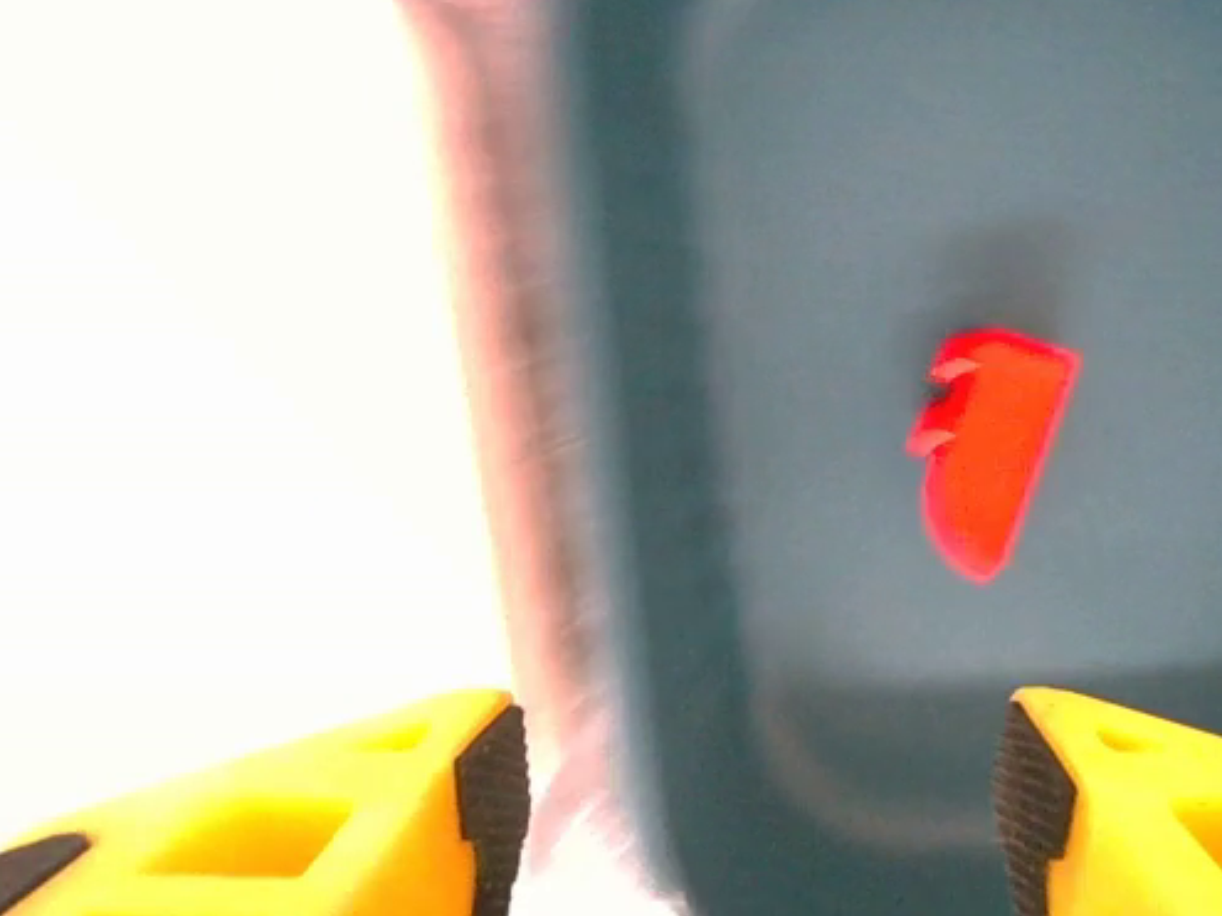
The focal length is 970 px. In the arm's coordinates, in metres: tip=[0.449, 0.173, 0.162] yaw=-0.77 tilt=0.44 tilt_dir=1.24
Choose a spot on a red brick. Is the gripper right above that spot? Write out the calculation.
Red brick: pixel (991, 448)
Going straight down, the gripper lands at: (875, 486)
Offset right in the image ≈ 0.026 m
Offset up in the image ≈ 0.014 m
Image right, in the arm's axes = (cos(yaw), sin(yaw)) = (cos(-0.77), sin(-0.77)) = (0.718, -0.696)
Image up, in the arm's axes = (-sin(yaw), cos(yaw)) = (0.696, 0.718)
Move = offset right × image right + offset up × image up = 0.026 × (0.718, -0.696) + 0.014 × (0.696, 0.718) = (0.028, -0.008) m
Goal = tip + move = (0.449, 0.173) + (0.028, -0.008) = (0.477, 0.165) m
Distance to move = √(0.028² + (-0.008)²) = 0.029 m
Lined up (within 0.02 m)? 0.029 ≥ 0.02, so no
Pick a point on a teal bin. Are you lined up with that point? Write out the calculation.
Teal bin: pixel (606, 403)
Going straight down, the gripper lands at: (875, 486)
Offset right in the image ≈ -0.046 m
Offset up in the image ≈ 0.024 m
Image right, in the arm's axes = (cos(yaw), sin(yaw)) = (cos(-0.77), sin(-0.77)) = (0.718, -0.696)
Image up, in the arm's axes = (-sin(yaw), cos(yaw)) = (0.696, 0.718)
Move = offset right × image right + offset up × image up = -0.046 × (0.718, -0.696) + 0.024 × (0.696, 0.718) = (-0.016, 0.049) m
Goal = tip + move = (0.449, 0.173) + (-0.016, 0.049) = (0.433, 0.222) m
Distance to move = √((-0.016)² + 0.049²) = 0.052 m
Lined up (within 0.02 m)? 0.052 ≥ 0.02, so no
